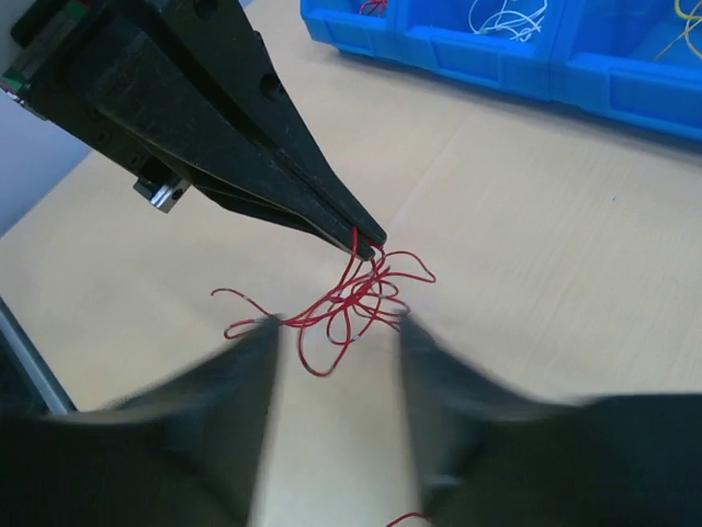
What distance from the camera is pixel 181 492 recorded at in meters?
0.066

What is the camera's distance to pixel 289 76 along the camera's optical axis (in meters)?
0.527

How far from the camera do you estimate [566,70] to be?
0.292 metres

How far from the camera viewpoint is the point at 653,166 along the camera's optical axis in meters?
0.286

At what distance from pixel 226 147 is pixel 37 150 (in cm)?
64.0

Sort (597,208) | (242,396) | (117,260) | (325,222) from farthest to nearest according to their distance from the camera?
(117,260) → (597,208) → (325,222) → (242,396)

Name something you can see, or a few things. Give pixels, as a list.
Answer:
- red cables [351, 296]

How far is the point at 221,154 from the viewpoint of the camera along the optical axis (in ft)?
0.461

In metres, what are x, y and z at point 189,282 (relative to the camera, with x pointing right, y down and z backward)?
(-0.145, 0.014, -0.383)

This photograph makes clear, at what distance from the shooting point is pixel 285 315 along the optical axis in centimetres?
32.5

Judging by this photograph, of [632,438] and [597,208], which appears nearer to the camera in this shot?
[632,438]

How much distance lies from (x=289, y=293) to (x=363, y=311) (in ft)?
0.218

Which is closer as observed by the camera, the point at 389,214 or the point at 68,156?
the point at 389,214

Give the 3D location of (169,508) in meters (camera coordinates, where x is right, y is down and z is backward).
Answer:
(-0.029, 0.038, -0.067)

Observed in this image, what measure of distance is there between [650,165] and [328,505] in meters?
0.297

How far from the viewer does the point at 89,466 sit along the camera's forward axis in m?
0.049

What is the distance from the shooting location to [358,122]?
427 millimetres
